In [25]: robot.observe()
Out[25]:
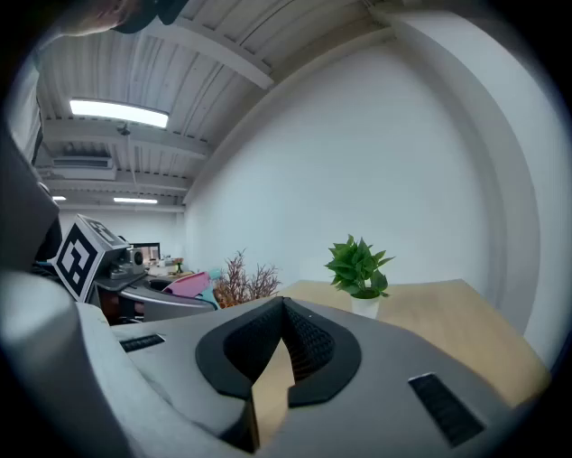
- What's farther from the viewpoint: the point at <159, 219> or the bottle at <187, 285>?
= point at <159, 219>
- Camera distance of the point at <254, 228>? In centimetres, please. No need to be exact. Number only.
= 129
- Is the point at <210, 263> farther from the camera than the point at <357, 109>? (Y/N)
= Y
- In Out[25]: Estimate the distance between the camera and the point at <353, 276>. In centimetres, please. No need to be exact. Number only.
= 38
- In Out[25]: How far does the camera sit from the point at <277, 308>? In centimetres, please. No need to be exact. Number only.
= 10
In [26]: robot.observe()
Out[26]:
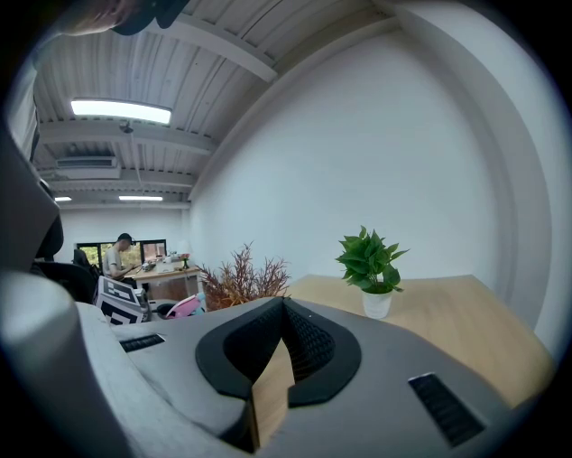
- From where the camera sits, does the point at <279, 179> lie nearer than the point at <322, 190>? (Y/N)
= N
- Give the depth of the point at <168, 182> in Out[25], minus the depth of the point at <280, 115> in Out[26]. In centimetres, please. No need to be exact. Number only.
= 161
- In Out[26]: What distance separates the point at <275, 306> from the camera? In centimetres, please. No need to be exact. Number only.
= 10
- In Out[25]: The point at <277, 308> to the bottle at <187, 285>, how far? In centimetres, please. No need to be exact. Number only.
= 12
